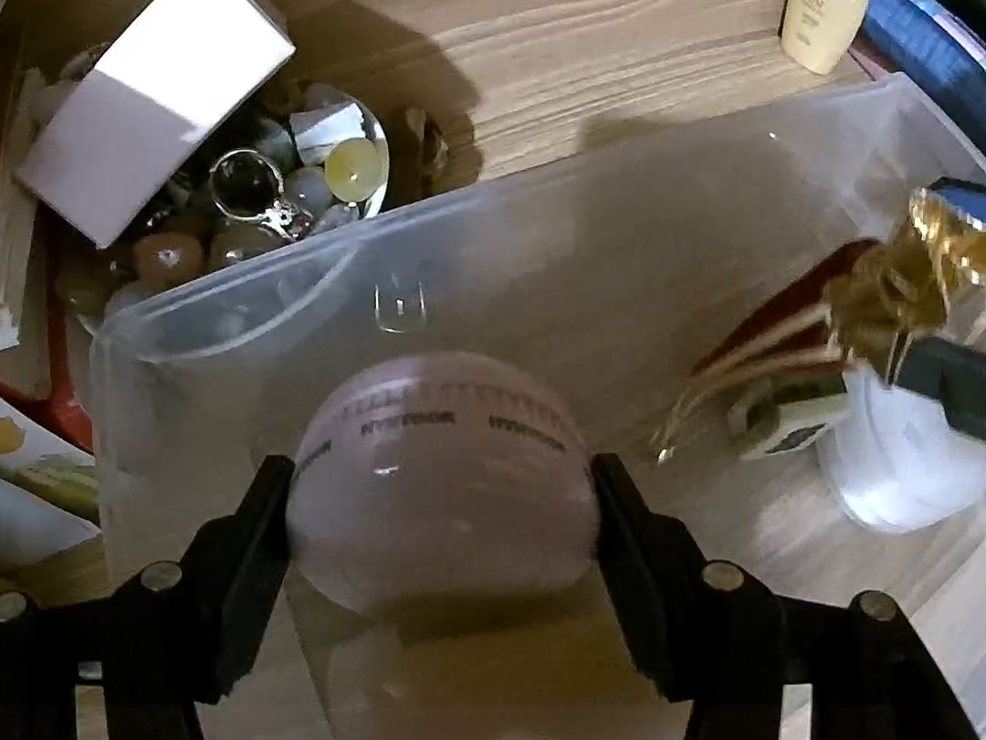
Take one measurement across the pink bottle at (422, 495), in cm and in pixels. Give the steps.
True size ≈ 5.5 cm
Endpoints: (285, 523), (591, 462)
Apparent size = √((591 - 285)² + (523 - 462)²) = 312 px
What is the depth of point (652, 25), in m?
0.23
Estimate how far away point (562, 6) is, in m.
0.20
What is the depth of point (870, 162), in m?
0.16
